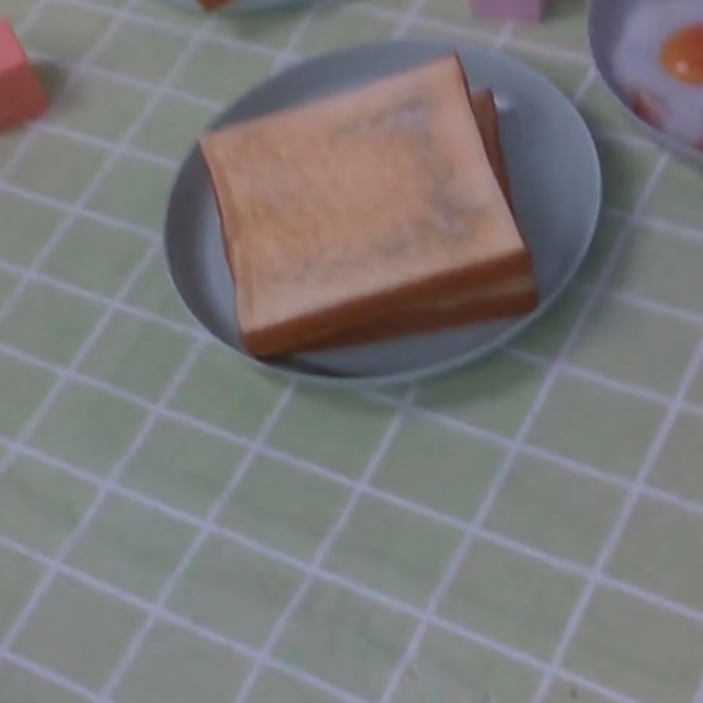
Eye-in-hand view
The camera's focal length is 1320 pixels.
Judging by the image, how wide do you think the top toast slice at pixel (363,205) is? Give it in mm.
Around 116 mm
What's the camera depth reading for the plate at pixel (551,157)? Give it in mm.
Around 596 mm
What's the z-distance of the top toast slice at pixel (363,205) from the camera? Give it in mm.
Around 547 mm
